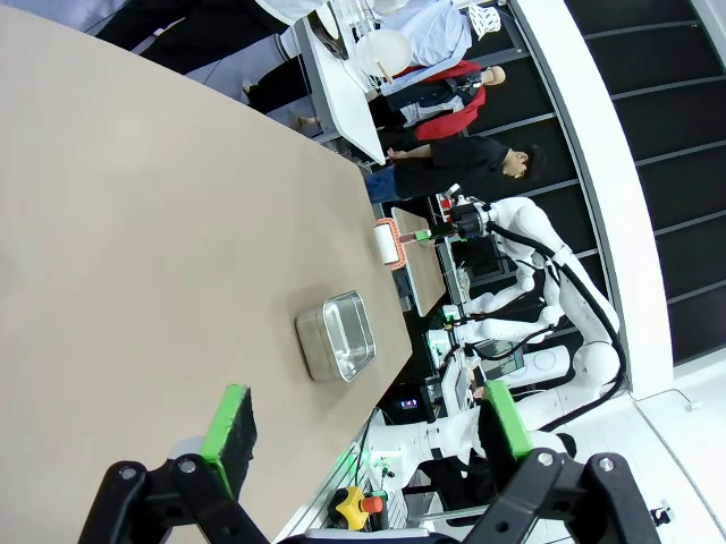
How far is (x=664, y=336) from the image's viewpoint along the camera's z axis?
11.436ft

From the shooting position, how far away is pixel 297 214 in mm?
715

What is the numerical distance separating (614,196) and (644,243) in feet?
1.897

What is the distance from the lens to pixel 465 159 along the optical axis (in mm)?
2250

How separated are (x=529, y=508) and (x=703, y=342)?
16.441ft

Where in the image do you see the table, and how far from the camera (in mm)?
(136, 227), 359 mm

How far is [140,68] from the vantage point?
0.397m

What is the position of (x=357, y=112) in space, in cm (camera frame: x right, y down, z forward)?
(-1.5, -62.7, 147.5)

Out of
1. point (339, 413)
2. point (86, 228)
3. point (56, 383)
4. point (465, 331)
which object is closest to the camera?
point (56, 383)

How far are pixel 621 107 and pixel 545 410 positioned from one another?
4.039 meters

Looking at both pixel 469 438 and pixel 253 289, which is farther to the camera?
pixel 469 438

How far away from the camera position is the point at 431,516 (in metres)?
1.228

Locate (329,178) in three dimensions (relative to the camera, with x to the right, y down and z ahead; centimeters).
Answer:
(-7.6, -23.3, 93.9)

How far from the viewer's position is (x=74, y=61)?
299 mm

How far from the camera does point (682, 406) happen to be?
10.088 feet

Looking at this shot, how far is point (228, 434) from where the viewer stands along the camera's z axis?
12.1cm

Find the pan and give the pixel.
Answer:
(338,336)

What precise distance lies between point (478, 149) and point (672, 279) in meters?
2.959

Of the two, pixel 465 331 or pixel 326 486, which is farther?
pixel 465 331
